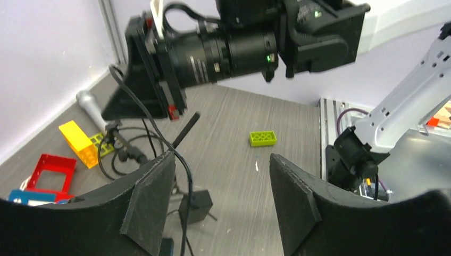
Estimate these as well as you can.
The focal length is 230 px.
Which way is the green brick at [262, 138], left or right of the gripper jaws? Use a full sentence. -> To bring the tool in line with the green brick at [262, 138], nudge it right.
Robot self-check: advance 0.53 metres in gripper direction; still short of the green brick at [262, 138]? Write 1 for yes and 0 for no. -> 0
